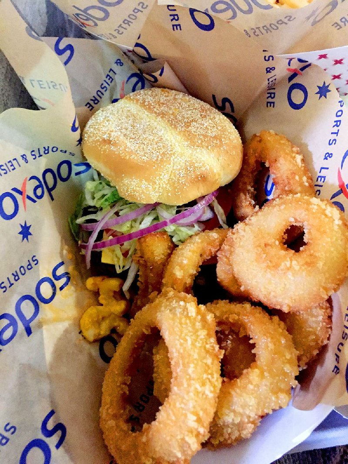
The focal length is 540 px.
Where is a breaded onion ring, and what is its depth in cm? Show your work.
Position in the image: (256, 378)
Edge pixels: (240, 438), (263, 311)
Size in the image = √((263 − 240)² + (438 − 311)²) = 129 px
Actual size ≈ 7.7 cm
Distance = focal length × actual size ÷ size in the image = 540 × 7.7 ÷ 129 = 32.2 cm
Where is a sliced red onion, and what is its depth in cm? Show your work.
Position in the image: (153, 226)
Edge pixels: (82, 248), (217, 193)
Size in the image = √((217 − 82)² + (248 − 193)²) = 146 px
Actual size ≈ 10.1 cm
Distance = focal length × actual size ÷ size in the image = 540 × 10.1 ÷ 146 = 37.4 cm
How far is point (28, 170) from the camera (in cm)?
34.1
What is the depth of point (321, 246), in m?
0.329
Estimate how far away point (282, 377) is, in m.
0.320
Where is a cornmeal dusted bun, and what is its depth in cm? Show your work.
Position in the image: (162, 146)
Edge pixels: (83, 138), (241, 156)
Size in the image = √((241 − 83)² + (156 − 138)²) = 159 px
Actual size ≈ 10.6 cm
Distance = focal length × actual size ÷ size in the image = 540 × 10.6 ÷ 159 = 36.0 cm
